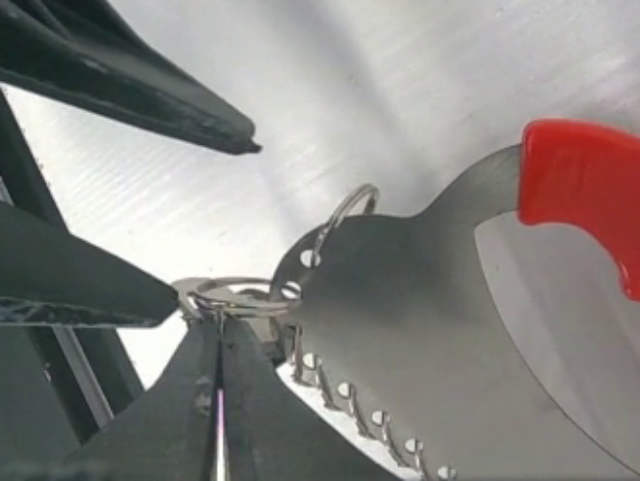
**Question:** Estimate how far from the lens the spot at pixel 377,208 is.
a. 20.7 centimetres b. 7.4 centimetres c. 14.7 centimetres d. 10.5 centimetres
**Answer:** a. 20.7 centimetres

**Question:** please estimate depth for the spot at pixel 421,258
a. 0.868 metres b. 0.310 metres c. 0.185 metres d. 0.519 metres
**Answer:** c. 0.185 metres

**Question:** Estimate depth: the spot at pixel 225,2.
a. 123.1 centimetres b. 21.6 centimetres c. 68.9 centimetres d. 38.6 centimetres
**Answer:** b. 21.6 centimetres

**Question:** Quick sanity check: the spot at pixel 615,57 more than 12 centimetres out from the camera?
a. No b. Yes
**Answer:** b. Yes

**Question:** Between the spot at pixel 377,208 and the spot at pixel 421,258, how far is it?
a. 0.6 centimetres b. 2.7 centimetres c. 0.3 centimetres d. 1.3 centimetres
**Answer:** b. 2.7 centimetres

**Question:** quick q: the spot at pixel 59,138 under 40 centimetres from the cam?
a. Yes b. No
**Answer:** a. Yes

